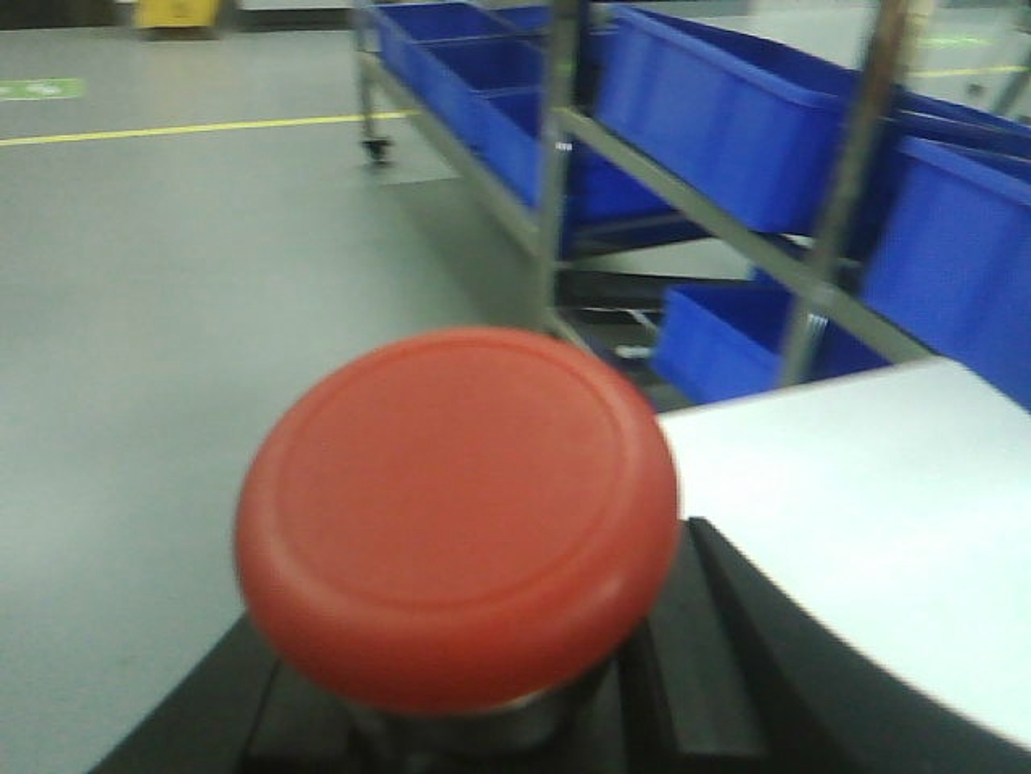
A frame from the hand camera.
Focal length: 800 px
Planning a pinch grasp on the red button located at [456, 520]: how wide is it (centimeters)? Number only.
4.1
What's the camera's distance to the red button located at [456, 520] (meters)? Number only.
0.072
